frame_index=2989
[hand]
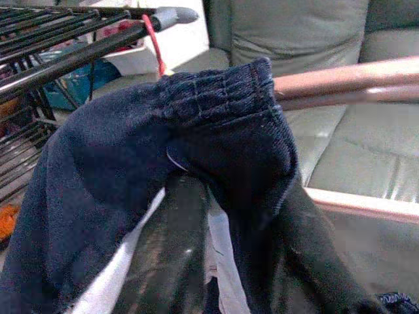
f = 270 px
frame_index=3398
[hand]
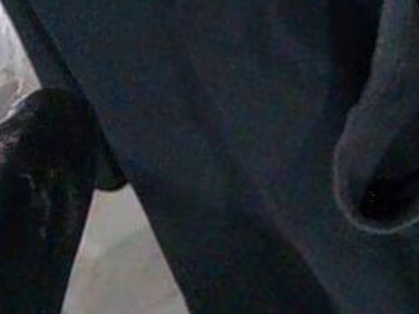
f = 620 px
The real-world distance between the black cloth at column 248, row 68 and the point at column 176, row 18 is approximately 35 mm.
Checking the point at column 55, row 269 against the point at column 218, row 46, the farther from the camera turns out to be the point at column 218, row 46.
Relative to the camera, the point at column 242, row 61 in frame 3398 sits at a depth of 240 mm.
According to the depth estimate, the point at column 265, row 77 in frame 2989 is 66 mm from the camera.
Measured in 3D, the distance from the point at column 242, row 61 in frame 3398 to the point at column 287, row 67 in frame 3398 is 20 mm.
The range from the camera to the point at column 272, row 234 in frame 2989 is 64 mm.
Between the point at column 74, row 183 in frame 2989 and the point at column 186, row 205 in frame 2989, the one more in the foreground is the point at column 186, row 205 in frame 2989.
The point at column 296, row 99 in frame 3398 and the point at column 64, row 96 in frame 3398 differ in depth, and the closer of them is the point at column 64, row 96 in frame 3398.
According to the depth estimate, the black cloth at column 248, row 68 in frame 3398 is 241 mm from the camera.
